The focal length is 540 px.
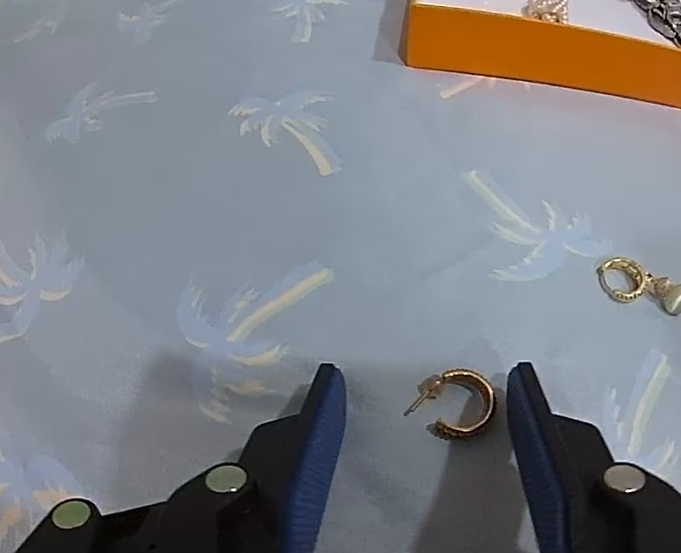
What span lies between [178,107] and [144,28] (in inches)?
3.26

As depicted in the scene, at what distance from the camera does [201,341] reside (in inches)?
5.58

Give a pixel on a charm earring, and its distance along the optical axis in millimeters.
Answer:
(642, 283), 143 millimeters

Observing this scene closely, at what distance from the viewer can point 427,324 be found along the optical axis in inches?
5.62

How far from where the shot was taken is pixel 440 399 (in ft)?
0.43

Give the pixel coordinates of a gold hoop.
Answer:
(465, 415)

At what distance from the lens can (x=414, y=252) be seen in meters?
0.16

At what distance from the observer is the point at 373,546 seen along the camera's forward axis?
10.9 cm

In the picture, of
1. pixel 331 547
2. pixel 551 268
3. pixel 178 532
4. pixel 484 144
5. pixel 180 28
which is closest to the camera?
pixel 178 532

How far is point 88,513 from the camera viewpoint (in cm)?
7.3

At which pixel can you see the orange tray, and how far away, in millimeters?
[598,78], 201 millimeters

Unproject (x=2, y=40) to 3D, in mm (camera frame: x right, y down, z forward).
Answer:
(-215, -136, 259)

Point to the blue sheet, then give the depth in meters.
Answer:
[162, 196], 0.175 meters

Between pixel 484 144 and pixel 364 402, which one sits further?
pixel 484 144

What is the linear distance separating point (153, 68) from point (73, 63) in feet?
0.17

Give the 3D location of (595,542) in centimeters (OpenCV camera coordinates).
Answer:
(3.5, 4.0, 6.5)

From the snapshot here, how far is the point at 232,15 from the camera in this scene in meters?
0.25

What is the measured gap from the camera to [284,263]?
0.515 ft

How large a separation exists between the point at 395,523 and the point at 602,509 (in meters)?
0.05

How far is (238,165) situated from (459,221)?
7.9cm

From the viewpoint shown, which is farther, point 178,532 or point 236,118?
point 236,118
